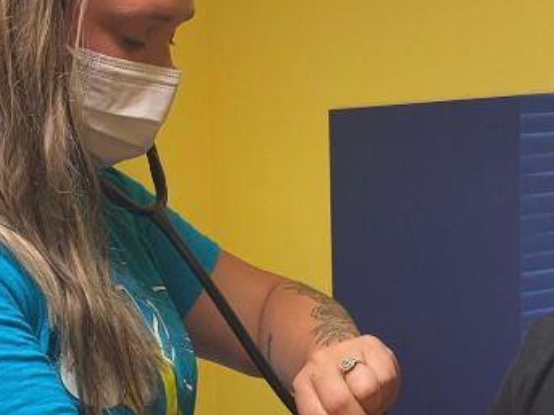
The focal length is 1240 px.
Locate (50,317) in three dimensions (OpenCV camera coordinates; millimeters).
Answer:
(-202, 99, 1109)

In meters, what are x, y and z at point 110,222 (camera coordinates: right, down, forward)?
(-0.18, 0.02, 1.37)

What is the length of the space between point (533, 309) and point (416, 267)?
230 mm

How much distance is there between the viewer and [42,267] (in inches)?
43.6

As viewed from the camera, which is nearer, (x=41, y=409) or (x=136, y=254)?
(x=41, y=409)

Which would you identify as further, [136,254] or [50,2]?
[136,254]

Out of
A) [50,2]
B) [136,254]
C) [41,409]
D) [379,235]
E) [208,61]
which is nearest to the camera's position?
[41,409]

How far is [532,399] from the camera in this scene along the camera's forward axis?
1.30 meters

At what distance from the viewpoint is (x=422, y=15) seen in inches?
76.8

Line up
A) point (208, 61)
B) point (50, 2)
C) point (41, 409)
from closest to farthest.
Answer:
1. point (41, 409)
2. point (50, 2)
3. point (208, 61)

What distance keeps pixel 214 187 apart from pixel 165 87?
1.15 metres

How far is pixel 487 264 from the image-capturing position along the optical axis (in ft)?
5.92

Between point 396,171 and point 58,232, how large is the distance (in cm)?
84

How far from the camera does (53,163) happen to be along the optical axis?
3.85ft

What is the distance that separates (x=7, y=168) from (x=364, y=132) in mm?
914

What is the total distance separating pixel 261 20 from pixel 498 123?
66 cm

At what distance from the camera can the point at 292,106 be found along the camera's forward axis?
7.27 feet

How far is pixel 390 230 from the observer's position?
1948 mm

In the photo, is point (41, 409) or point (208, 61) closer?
point (41, 409)

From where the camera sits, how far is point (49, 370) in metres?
1.02

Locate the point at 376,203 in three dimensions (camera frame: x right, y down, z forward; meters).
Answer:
(0.16, -0.01, 1.96)

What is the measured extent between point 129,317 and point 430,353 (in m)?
0.79

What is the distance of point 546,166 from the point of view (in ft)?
5.58
